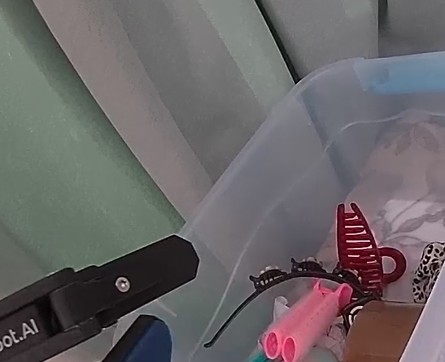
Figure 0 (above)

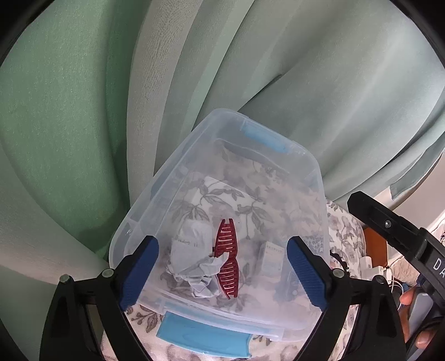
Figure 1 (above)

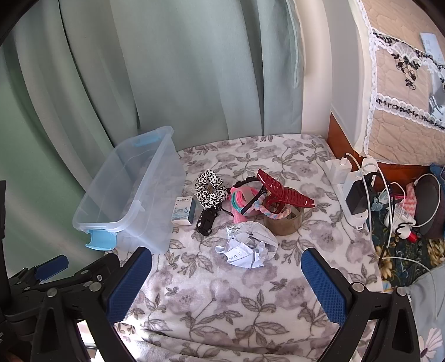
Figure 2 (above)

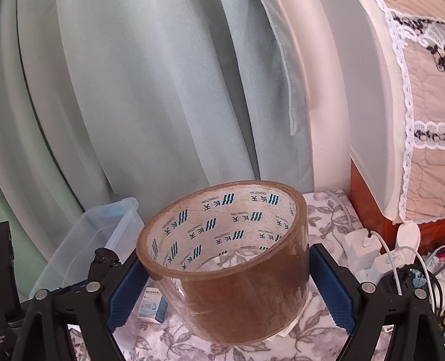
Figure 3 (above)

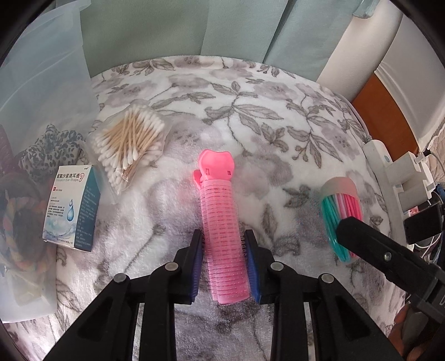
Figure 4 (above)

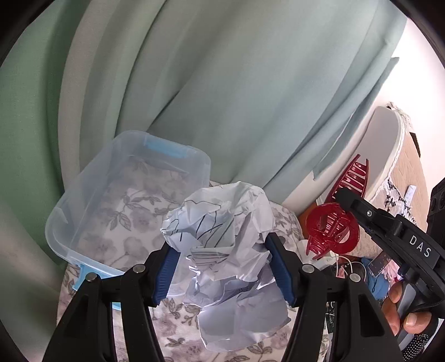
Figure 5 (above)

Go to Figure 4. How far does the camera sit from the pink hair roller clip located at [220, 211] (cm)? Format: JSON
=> {"result_cm": 11}
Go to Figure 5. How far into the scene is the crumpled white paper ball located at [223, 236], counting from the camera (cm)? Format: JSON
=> {"result_cm": 9}
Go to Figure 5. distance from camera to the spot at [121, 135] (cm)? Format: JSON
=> {"result_cm": 31}
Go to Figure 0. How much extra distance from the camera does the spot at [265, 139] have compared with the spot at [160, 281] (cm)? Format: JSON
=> {"result_cm": 19}
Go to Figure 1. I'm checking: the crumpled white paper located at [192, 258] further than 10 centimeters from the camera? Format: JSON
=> {"result": true}
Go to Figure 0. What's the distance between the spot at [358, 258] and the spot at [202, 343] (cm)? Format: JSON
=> {"result_cm": 14}
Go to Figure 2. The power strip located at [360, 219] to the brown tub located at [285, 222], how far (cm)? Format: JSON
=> {"result_cm": 18}
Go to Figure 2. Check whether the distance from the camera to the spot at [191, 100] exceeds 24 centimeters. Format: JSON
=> {"result": true}
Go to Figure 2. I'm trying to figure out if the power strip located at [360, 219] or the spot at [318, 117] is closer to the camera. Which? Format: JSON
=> {"result": "power strip located at [360, 219]"}
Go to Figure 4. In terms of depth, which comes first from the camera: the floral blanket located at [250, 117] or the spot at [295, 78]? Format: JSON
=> {"result": "floral blanket located at [250, 117]"}
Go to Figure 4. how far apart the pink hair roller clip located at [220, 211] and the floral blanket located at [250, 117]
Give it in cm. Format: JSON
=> {"result_cm": 13}
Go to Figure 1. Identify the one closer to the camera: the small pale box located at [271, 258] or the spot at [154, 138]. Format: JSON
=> {"result": "spot at [154, 138]"}
